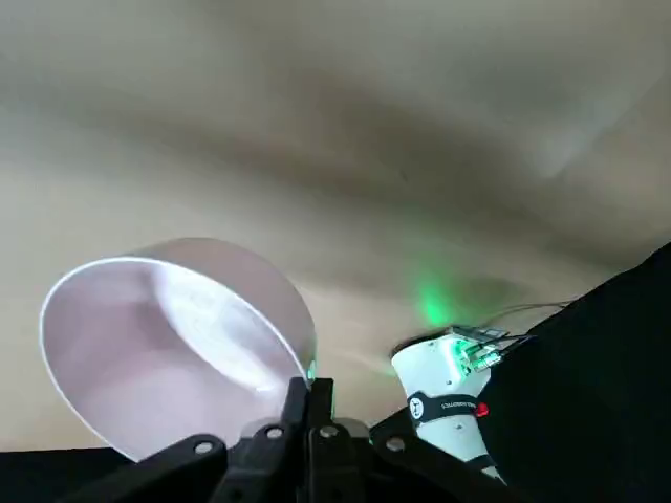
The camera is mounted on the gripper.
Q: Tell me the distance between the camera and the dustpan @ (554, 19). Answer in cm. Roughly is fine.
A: No dustpan in view.
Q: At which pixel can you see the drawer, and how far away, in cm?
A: Drawer not found.
